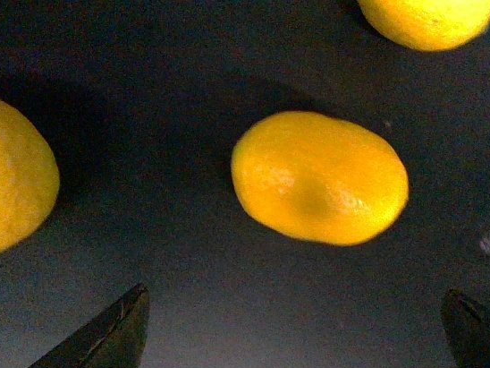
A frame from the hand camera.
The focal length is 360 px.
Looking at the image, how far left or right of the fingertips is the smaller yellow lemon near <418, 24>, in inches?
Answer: right: 2.5 in
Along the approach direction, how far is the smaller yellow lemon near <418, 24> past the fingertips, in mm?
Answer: 118 mm
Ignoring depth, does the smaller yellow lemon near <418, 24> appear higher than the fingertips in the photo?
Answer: yes
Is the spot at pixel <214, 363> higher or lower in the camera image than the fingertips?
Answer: lower
